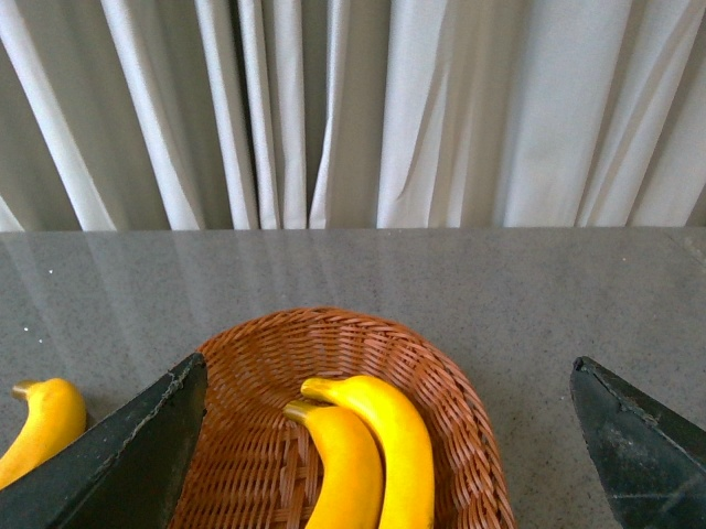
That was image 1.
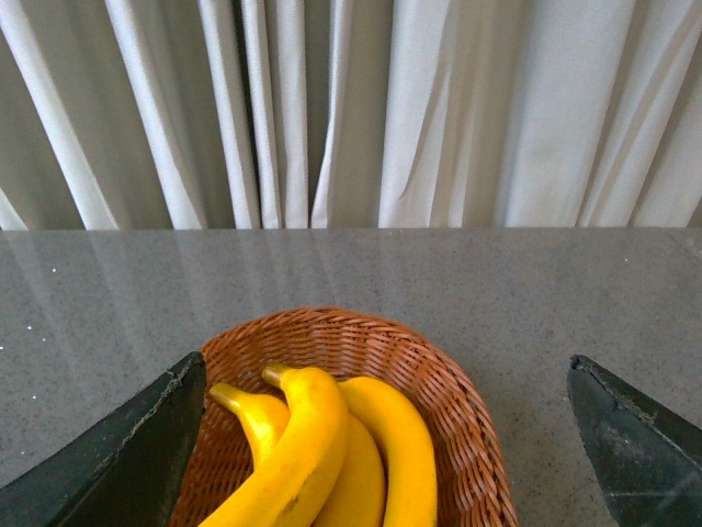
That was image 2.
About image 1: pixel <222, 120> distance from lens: 556 mm
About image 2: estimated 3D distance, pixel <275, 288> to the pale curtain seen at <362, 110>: 251 mm
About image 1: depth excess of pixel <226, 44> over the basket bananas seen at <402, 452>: 227 mm
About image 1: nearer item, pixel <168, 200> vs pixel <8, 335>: pixel <8, 335>
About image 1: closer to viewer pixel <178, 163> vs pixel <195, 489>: pixel <195, 489>
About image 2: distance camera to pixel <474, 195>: 618 mm
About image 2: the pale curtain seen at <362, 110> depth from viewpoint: 558 mm
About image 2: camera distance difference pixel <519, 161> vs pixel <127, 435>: 510 mm
